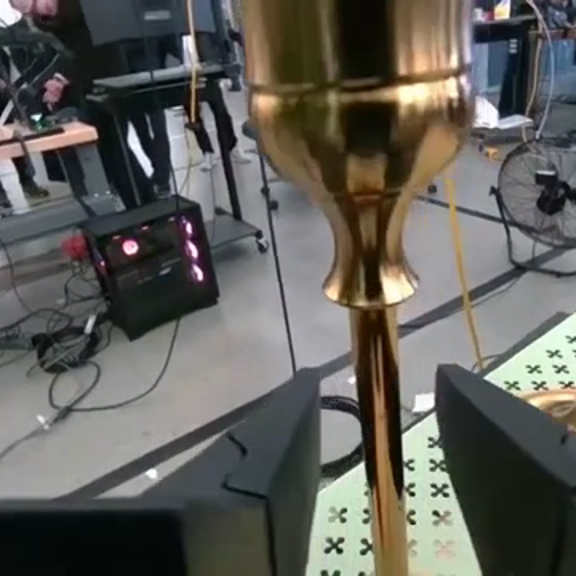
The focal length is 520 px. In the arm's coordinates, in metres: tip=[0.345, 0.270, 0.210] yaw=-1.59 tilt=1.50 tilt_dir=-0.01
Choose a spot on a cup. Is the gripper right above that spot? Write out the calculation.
Cup: pixel (357, 96)
Where the gripper would land: below the picture
Gap right in the picture ≈ -0.001 m
Gap up in the picture ≈ -0.016 m (measured parallel to the ground, though from here the point appears above the landing spot)
Picture right, in the arm's axes = (cos(yaw), sin(yaw)) = (cos(-1.59), sin(-1.59)) = (-0.019, -1.000)
Picture up, in the arm's axes = (-sin(yaw), cos(yaw)) = (1.000, -0.019)
Move = gap right · picture right + gap up · picture up = -0.001 · (-0.019, -1.000) + (-0.016) · (1.000, -0.019) = (-0.016, 0.001) m
New position = tip + move = (0.345, 0.270) + (-0.016, 0.001) = (0.329, 0.271) m
Length of the move = √((-0.016)² + 0.001²) = 0.016 m
Lined up (within 0.02 m)? 0.016 < 0.02, so yes
